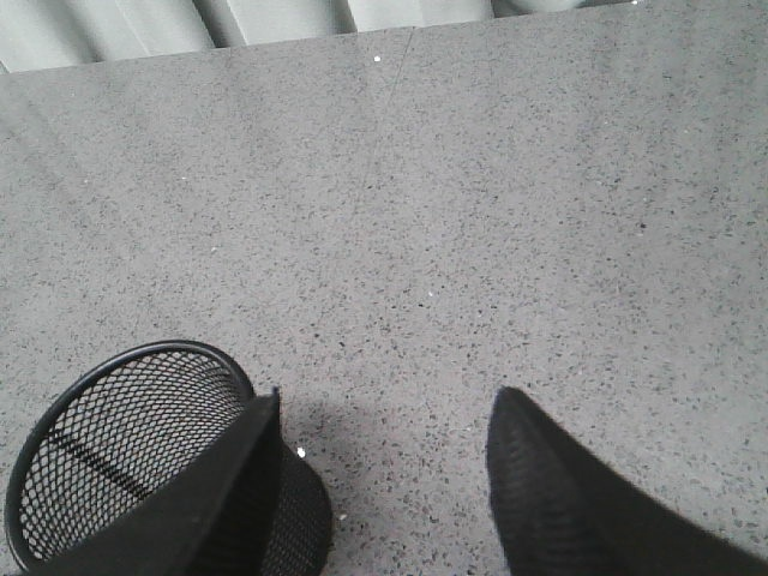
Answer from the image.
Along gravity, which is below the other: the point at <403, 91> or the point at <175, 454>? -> point at <403, 91>
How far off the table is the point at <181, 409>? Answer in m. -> 0.055
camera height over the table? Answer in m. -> 0.261
